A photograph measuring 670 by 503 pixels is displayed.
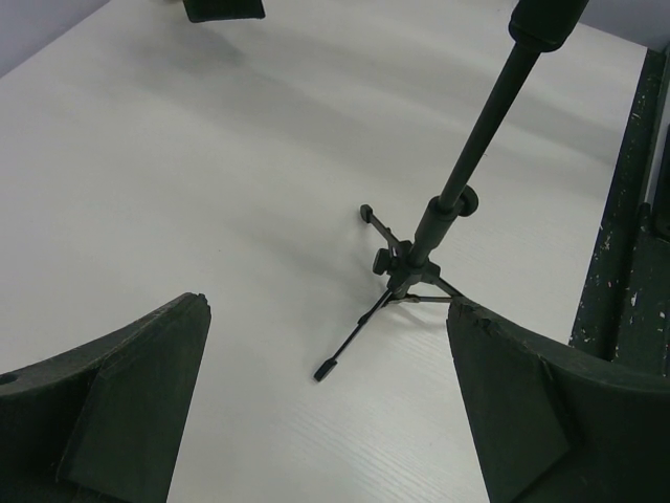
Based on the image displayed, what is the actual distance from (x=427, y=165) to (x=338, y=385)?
26.5cm

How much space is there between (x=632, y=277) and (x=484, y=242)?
0.156 meters

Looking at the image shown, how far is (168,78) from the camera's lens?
0.506 meters

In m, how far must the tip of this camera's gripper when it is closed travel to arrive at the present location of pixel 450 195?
0.122

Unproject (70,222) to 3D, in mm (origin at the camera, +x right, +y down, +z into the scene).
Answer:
(-264, -31, 405)

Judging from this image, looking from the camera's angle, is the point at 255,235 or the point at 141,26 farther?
the point at 141,26

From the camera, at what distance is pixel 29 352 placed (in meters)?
0.346

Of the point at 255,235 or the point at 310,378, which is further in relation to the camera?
the point at 255,235

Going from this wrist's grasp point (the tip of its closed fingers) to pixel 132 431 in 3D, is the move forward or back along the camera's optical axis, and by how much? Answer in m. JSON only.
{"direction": "back", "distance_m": 0.056}

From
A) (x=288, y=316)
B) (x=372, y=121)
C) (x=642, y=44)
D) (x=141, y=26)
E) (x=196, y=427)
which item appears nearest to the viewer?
(x=196, y=427)

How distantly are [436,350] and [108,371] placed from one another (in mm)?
326

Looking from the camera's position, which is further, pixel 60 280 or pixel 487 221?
pixel 487 221

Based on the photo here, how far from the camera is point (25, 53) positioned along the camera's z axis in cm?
50.5

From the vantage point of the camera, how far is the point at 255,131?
475 mm

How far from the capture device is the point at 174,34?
54.4cm

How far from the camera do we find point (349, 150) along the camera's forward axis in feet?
1.548

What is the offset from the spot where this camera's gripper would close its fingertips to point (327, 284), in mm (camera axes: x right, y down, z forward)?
(-5, 11, 244)

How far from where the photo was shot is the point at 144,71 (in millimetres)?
509

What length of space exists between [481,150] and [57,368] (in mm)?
189

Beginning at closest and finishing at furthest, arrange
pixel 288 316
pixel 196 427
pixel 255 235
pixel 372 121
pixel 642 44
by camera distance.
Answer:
pixel 196 427
pixel 288 316
pixel 255 235
pixel 372 121
pixel 642 44

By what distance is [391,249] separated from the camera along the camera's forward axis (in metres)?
0.371

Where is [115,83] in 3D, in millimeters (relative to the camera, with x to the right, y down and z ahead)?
(-268, -207, 496)

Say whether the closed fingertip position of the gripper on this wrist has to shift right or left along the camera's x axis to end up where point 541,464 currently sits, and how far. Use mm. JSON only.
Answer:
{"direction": "right", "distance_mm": 46}

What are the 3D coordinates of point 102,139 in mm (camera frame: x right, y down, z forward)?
(-261, -127, 455)

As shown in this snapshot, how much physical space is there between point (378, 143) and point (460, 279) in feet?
0.610

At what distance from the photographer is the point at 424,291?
0.396 metres

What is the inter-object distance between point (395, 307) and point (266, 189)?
7.25 inches
